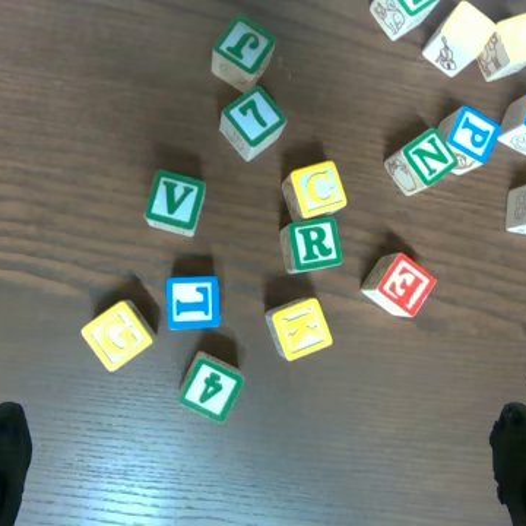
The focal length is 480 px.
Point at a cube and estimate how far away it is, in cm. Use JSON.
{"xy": [254, 122], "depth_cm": 28.9}
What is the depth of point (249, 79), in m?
0.296
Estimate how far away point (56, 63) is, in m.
0.307
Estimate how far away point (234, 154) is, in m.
0.318
